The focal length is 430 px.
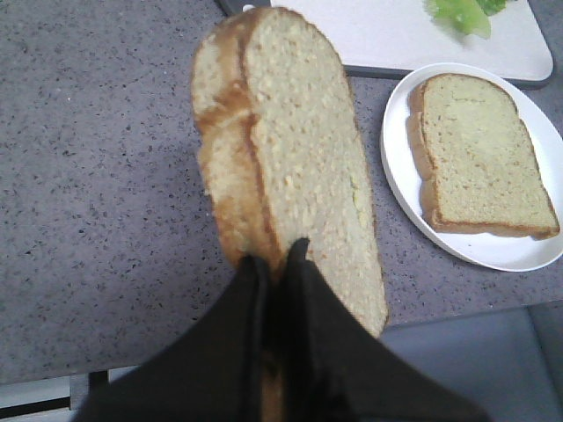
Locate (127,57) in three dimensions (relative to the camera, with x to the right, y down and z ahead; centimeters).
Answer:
(-11.0, -9.5, 30.9)

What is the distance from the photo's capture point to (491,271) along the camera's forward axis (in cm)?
32.9

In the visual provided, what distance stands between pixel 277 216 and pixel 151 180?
0.589 feet

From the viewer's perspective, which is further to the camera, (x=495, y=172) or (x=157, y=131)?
(x=495, y=172)

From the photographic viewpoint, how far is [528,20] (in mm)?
463

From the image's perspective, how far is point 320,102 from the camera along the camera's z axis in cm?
15.4

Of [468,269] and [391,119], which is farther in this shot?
[391,119]

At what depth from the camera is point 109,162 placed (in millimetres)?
275

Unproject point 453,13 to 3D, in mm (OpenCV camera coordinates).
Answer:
(162, -169, 413)

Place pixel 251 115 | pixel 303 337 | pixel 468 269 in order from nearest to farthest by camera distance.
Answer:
1. pixel 303 337
2. pixel 251 115
3. pixel 468 269

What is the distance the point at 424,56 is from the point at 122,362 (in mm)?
344

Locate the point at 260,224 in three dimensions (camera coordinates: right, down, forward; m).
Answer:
(-0.006, 0.009, 0.116)

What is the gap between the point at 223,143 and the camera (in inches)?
4.69

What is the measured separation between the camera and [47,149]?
26.6 centimetres

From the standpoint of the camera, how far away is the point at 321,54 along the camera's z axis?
160 millimetres

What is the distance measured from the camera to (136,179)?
0.275m

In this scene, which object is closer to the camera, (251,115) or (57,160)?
(251,115)

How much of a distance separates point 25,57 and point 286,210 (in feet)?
0.829

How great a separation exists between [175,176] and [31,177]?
0.083 metres

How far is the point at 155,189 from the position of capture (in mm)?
277

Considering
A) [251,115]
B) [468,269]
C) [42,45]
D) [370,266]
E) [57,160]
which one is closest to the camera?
[251,115]

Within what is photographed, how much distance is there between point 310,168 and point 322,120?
22 mm

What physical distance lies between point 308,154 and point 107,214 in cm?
16.8
